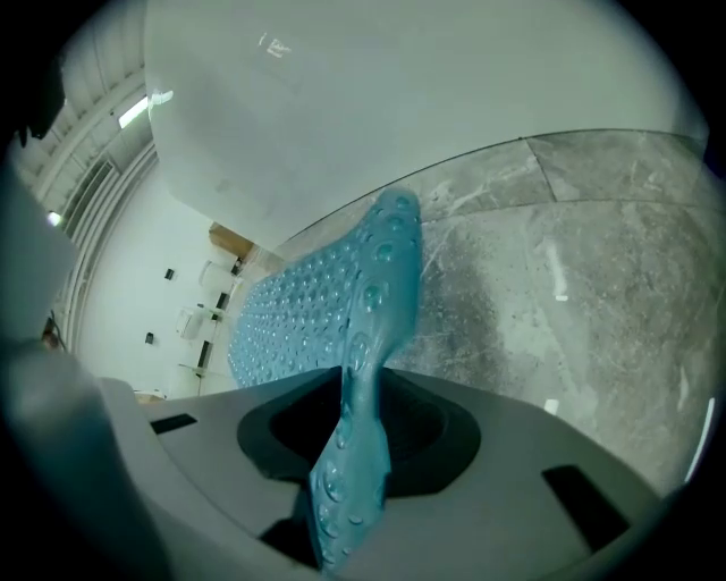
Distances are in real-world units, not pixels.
Query: Quick check: how far is point [479, 257] from point [452, 283]? Reply in plain English.
Result: ~40 millimeters
Query: Using depth, how far is point [241, 261] from point [445, 141]? Reply in plain English.
Result: Around 3430 millimeters, point to point.
Query: From this vantage point, how far off is point [445, 141]? Reply in plain English.
Result: 193 millimeters, roughly.
